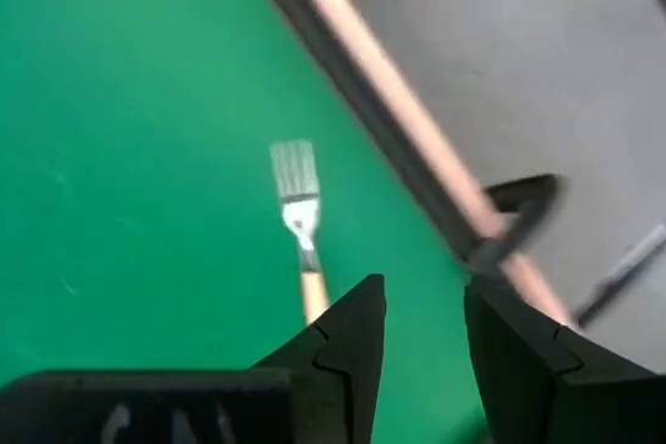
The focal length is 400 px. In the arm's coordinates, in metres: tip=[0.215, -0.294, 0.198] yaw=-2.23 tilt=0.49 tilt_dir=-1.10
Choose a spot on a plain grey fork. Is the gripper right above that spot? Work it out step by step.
Plain grey fork: at (297, 191)
Spot straight below the gripper: (340, 269)
Gap right in the picture ≈ -0.032 m
Gap up in the picture ≈ 0.056 m
Picture right, in the arm's axes = (cos(yaw), sin(yaw)) = (cos(-2.23), sin(-2.23)) = (-0.612, -0.790)
Picture up, in the arm's axes = (-sin(yaw), cos(yaw)) = (0.790, -0.612)
Move = gap right × picture right + gap up × picture up = -0.032 × (-0.612, -0.790) + 0.056 × (0.790, -0.612) = (0.064, -0.009) m
Target = tip + move = (0.215, -0.294) + (0.064, -0.009) = (0.279, -0.303) m
Distance to move = √(0.064² + (-0.009)²) = 0.065 m
Lined up (within 0.02 m)? 0.065 ≥ 0.02, so no
